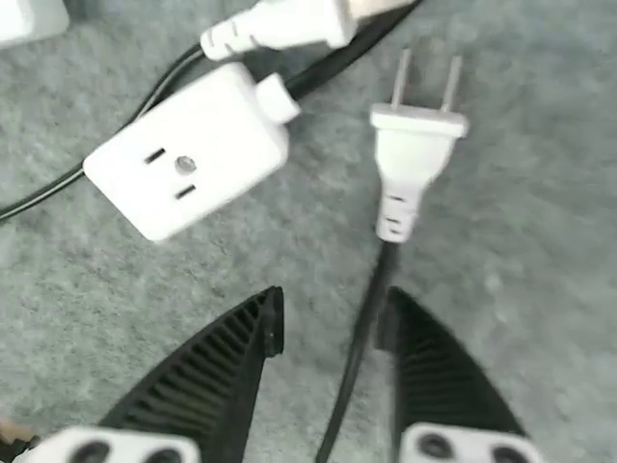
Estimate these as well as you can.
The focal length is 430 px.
| the surface at [409, 44] distance from lens | 12.1 cm |
| the loose plug @ [415, 159] depth | 12.5 cm |
| depth reading for the surface at [284, 53] | 12.5 cm |
| estimated 3D distance, the loose plug @ [415, 159] to the surface at [409, 44] | 3.2 cm |
